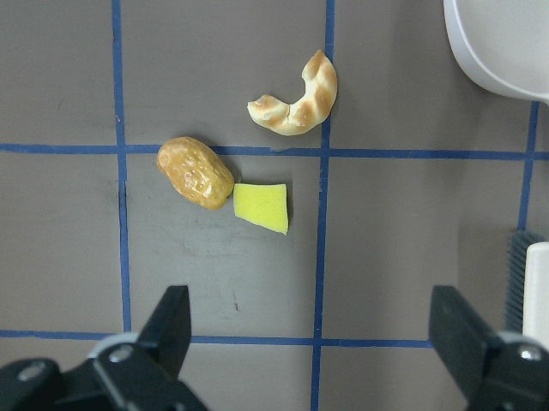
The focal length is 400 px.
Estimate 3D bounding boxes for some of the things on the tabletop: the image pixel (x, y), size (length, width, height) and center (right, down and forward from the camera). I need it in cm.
1. curved croissant: [319, 76]; [10.4, 6.2, 2.3]; [2.8, -11.5, 44.7] cm

